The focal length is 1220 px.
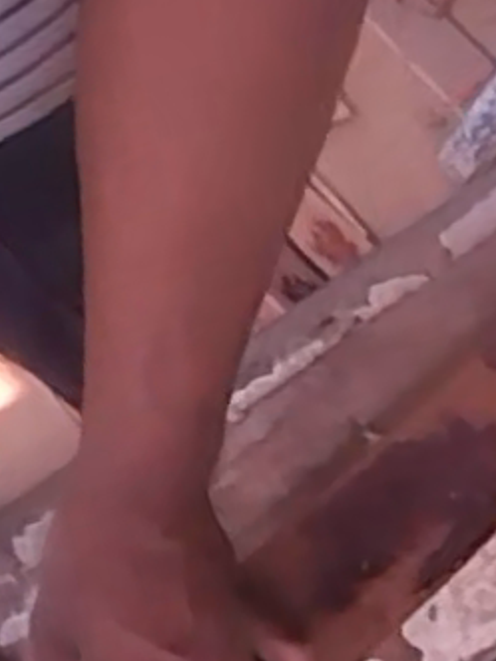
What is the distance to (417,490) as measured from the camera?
0.560 metres

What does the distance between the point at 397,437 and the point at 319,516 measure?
0.057 metres

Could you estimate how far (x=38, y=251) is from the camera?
642 millimetres

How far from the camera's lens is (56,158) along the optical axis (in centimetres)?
57.4

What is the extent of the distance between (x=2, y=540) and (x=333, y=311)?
0.199 meters

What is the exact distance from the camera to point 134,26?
1.160 feet

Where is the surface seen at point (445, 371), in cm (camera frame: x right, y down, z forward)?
(9.4, 2.0, 60.0)

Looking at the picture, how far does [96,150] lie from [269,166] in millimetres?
57

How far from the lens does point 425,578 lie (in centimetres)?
54.1

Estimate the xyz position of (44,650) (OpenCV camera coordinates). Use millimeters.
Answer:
(-80, 126, 471)

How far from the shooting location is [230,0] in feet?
1.124

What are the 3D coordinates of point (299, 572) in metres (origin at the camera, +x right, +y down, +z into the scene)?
(0.022, 0.106, 0.538)

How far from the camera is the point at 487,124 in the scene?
1409 mm

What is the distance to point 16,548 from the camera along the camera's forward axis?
0.540 m

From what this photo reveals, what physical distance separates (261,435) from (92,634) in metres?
0.156

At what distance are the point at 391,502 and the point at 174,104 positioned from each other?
0.846 ft

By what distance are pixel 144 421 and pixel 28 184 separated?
20.3 centimetres

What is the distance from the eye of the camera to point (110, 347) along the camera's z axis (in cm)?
42.1
